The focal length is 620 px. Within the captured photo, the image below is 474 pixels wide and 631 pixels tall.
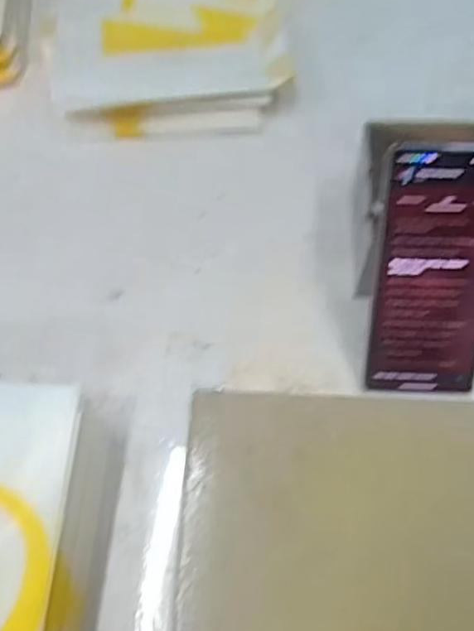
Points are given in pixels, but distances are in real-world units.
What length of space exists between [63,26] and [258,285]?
30.2 cm

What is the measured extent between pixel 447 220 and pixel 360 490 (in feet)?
0.59

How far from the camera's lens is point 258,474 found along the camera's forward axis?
0.41 meters

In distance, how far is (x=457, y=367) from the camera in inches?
16.67

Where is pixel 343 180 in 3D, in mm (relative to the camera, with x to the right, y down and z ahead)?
(87, -110, 521)

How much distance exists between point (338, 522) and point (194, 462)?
4.07 inches

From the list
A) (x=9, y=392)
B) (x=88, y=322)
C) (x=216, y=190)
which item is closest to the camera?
(x=9, y=392)

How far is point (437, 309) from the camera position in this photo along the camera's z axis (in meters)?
0.41

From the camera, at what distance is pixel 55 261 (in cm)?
50.0

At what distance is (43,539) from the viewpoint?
1.074 feet

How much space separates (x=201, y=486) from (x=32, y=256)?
0.23m

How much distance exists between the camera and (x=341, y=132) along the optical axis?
1.761 feet

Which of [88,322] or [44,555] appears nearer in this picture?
[44,555]

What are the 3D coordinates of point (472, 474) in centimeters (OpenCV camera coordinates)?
(15.6, 10.5, 40.7)

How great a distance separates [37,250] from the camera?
505mm

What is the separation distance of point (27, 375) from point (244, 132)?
270mm

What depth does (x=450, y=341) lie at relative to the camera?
41.5 cm

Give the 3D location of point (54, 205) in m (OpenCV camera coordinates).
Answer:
(-0.151, -0.090, 0.524)

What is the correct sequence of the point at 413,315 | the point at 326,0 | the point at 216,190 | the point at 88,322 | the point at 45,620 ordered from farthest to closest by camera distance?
the point at 326,0
the point at 216,190
the point at 88,322
the point at 413,315
the point at 45,620

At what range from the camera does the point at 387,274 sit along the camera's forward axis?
0.40 m

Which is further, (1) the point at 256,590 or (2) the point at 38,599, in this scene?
(1) the point at 256,590

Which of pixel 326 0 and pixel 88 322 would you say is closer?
pixel 88 322

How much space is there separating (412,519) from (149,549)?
0.17 m
